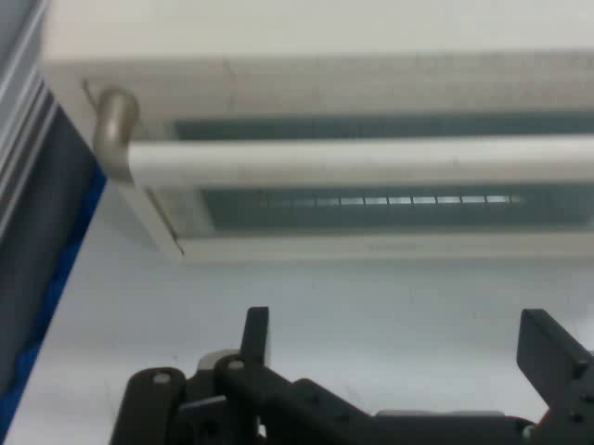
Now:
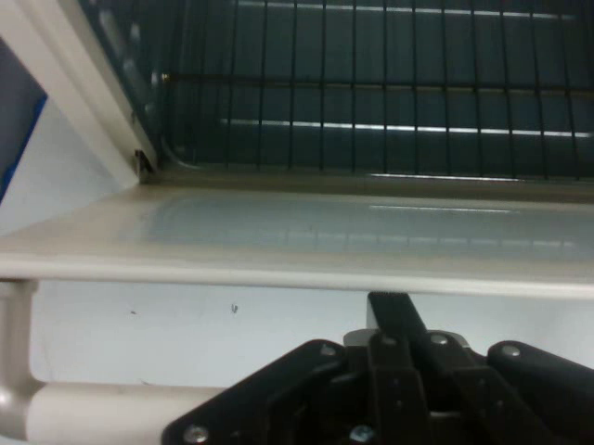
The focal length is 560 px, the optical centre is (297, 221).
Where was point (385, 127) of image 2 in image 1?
[366, 199]
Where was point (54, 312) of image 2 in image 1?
[113, 358]
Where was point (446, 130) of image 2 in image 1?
[413, 199]
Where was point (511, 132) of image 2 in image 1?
[464, 198]
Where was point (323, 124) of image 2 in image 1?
[317, 200]
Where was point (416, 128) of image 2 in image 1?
[389, 199]
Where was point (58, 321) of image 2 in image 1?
[117, 364]
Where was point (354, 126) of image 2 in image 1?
[341, 200]
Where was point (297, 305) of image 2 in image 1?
[304, 342]
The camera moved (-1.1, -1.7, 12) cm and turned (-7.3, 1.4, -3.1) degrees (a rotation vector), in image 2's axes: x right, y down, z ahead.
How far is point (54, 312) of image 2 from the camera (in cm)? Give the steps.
Match in image 1: (113, 358)
Lens distortion: small
Without the rotation = (113, 358) rotated by (7.3, -1.4, 3.1) degrees = (97, 275)
Shift in x = 97 - 54 = 43 px
Pixels from centre = 97 - 297 = -200 px
Depth = (focal length * move right - pixels from centre * move ahead) / shift = (560 * (-1.1) - (-200) * 12) / 43 = (-616 - (-2400)) / 43 = 1784 / 43 = 41.5 cm
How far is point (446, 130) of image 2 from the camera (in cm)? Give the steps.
Match in image 1: (413, 199)
Lens distortion: small
Without the rotation = (413, 199) rotated by (7.3, -1.4, 3.1) degrees = (403, 133)
Shift in x = 403 - 446 = -43 px
Pixels from centre = 403 - 297 = 106 px
Depth = (focal length * move right - pixels from centre * move ahead) / shift = (560 * (-1.1) - 106 * 12) / (-43) = (-616 - 1272) / (-43) = -1888 / (-43) = 43.9 cm
